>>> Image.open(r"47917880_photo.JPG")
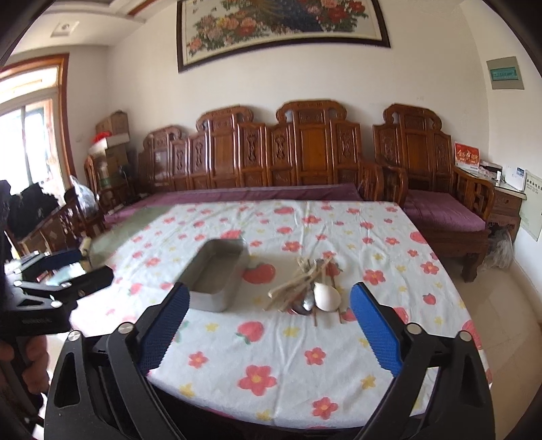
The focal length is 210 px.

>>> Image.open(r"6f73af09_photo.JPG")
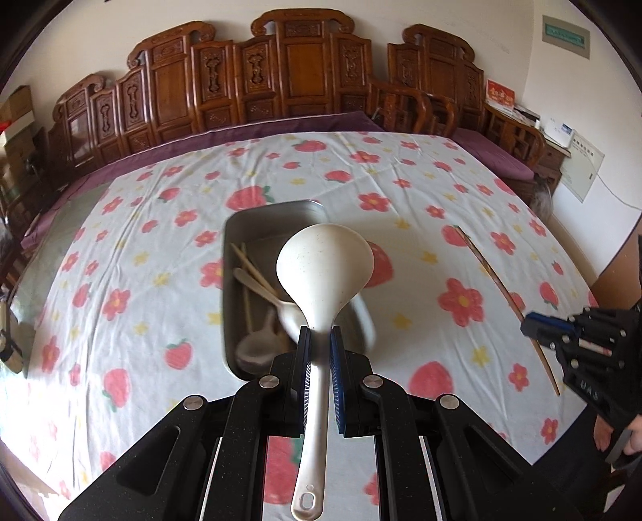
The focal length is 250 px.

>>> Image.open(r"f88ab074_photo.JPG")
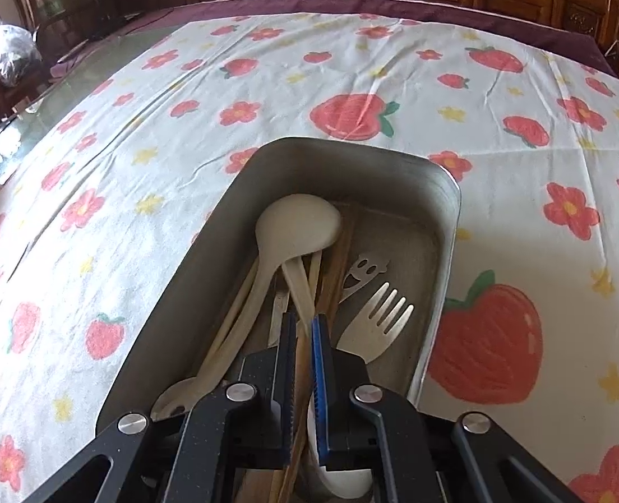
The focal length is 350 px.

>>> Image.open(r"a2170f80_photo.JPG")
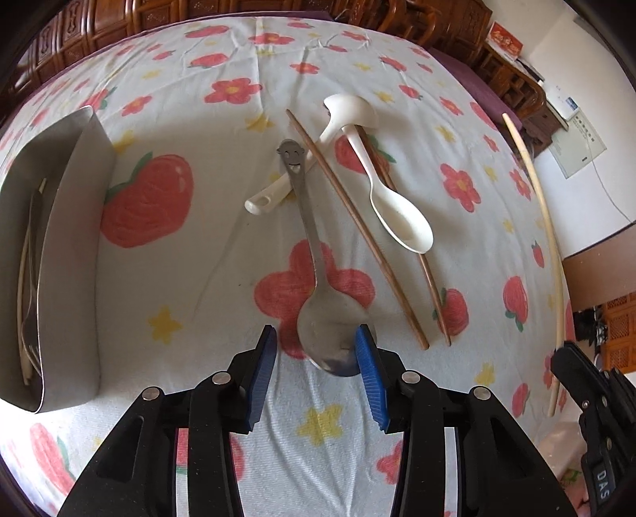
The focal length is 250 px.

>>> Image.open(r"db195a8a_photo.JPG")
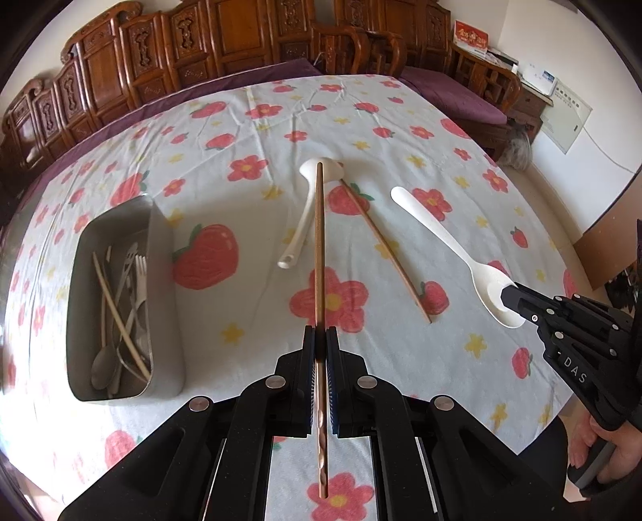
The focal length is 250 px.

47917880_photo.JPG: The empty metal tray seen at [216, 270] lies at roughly 513 mm from the camera.
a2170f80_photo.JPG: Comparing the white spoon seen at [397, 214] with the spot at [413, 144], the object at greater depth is the spot at [413, 144].
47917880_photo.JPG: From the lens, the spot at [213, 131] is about 1541 mm away.
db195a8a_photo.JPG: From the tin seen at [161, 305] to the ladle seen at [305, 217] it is 168 mm.
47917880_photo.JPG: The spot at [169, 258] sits 585 mm from the camera.
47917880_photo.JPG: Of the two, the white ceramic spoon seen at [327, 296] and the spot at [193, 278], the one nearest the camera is the white ceramic spoon seen at [327, 296].
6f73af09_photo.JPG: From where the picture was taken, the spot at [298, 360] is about 88 mm away.
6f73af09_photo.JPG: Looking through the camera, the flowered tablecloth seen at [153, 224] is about 361 mm away.
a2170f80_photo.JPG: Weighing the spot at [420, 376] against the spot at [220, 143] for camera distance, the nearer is the spot at [420, 376].
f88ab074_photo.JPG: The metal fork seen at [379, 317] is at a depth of 174 mm.
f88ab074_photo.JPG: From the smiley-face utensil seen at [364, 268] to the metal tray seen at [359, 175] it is 57 mm.
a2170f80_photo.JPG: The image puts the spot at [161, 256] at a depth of 126 mm.
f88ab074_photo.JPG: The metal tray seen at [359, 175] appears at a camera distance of 209 mm.
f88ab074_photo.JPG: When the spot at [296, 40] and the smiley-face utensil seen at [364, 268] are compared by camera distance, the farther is the spot at [296, 40].
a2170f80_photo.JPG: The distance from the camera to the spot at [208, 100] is 171 mm.
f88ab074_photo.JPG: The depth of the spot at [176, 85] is 393 mm.
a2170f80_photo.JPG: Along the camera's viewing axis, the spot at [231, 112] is 170 mm out.
